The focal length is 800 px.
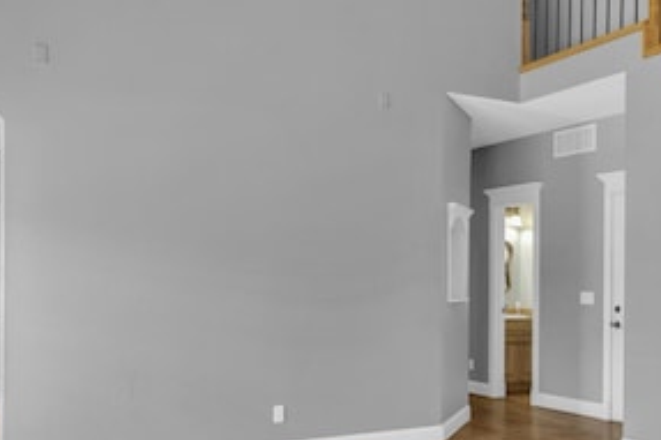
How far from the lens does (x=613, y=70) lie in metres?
5.80

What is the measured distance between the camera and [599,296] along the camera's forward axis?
734cm

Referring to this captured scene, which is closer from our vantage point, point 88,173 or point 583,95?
point 88,173

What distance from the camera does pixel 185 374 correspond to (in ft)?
17.4

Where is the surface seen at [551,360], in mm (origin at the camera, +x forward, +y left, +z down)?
(7822, -2219, 1409)

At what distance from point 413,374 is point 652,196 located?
218cm

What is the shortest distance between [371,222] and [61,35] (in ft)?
7.92

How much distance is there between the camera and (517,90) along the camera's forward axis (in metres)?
6.67

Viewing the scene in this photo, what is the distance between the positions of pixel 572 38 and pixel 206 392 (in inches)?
195

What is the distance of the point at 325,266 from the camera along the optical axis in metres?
5.83

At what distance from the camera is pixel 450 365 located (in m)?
6.42

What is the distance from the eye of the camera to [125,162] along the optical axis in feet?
17.1

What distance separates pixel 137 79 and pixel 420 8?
7.53ft

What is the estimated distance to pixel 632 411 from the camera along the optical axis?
5491 millimetres

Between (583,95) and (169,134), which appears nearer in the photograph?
(169,134)

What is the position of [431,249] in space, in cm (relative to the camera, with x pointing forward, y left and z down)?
(623, -80, 24)

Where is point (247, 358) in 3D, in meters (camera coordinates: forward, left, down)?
(5.49, 0.56, 0.95)

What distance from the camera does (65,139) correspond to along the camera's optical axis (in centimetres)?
507

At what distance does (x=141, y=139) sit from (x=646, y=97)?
3.42 metres

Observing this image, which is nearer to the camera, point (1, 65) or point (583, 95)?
point (1, 65)

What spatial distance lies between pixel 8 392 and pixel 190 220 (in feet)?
4.97
